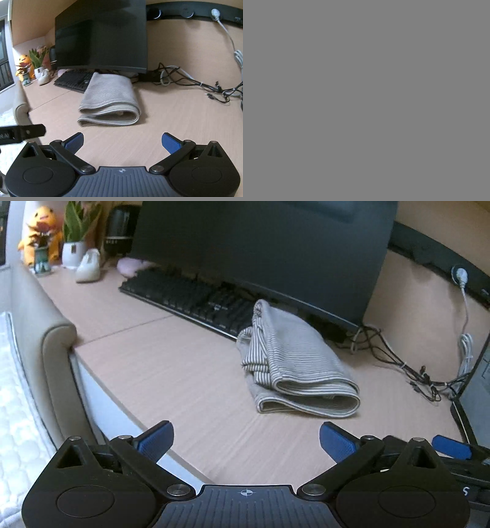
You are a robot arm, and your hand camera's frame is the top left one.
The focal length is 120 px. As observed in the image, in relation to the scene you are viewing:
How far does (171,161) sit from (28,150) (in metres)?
0.098

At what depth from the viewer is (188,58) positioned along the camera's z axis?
17.24 inches

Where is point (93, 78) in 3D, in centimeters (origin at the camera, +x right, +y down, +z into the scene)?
(-9.2, -6.7, 39.4)

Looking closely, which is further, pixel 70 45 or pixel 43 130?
pixel 70 45

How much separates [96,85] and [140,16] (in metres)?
0.254

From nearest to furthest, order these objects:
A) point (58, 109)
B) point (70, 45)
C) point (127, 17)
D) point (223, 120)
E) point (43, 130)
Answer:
point (43, 130), point (223, 120), point (127, 17), point (58, 109), point (70, 45)

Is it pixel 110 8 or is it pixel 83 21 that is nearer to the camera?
pixel 110 8

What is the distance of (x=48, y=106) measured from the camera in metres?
0.433

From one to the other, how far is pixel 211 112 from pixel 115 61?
1.207 ft

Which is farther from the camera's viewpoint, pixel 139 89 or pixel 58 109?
pixel 139 89

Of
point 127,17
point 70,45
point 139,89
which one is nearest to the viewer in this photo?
point 127,17

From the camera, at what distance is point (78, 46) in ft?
1.750

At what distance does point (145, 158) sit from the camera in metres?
0.204

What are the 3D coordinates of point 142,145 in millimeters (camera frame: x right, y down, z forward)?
(43, 95, 235)

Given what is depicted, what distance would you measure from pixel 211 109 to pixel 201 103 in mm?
45

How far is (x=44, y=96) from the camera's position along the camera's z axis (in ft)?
1.779

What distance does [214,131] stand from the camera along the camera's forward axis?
226mm

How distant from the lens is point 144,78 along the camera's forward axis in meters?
0.538

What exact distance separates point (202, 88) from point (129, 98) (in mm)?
336

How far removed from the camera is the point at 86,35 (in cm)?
47.6

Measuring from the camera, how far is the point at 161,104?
361 millimetres

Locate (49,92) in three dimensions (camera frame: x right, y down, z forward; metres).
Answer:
(-0.380, -0.034, 0.572)

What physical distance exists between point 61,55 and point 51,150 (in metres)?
0.725
